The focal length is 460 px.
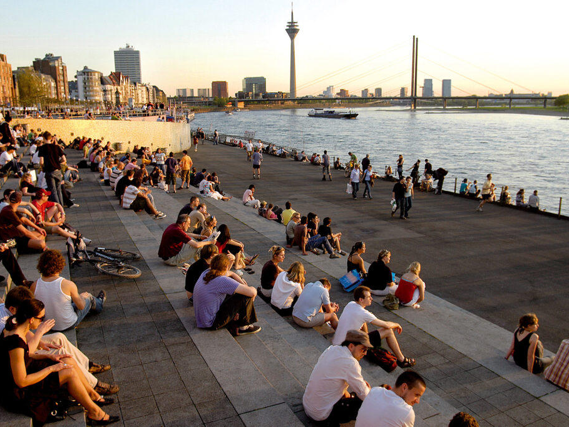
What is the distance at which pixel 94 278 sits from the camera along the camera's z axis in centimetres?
724

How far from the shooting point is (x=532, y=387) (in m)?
5.69

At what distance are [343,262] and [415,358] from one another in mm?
4130

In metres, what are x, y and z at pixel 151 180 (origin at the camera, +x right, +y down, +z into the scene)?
(-5.06, -1.27, 17.23)

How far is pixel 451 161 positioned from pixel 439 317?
53.5 m

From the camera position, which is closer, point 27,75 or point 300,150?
point 300,150

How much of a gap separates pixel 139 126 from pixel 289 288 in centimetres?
2939

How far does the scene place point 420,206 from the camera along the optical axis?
747 inches

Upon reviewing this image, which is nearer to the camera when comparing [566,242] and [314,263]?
[314,263]

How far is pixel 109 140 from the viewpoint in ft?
99.3

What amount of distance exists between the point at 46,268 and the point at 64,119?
88.6 ft

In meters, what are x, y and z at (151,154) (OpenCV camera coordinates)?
(-7.09, -3.11, 24.12)

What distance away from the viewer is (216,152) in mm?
41457

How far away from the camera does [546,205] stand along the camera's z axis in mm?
30550

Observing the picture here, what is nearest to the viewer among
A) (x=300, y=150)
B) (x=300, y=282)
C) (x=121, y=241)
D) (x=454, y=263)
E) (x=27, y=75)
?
(x=300, y=282)

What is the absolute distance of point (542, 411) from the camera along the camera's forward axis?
16.8 feet

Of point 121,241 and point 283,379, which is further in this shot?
point 121,241

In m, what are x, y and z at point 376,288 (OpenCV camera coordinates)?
(1.65, 1.35, 8.23)

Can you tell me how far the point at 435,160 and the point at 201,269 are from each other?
5526cm

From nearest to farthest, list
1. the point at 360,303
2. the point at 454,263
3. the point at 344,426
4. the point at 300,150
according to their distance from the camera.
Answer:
the point at 344,426 < the point at 360,303 < the point at 454,263 < the point at 300,150

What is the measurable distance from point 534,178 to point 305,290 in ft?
144

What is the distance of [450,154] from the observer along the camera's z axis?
213 feet

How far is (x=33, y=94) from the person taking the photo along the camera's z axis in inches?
2810
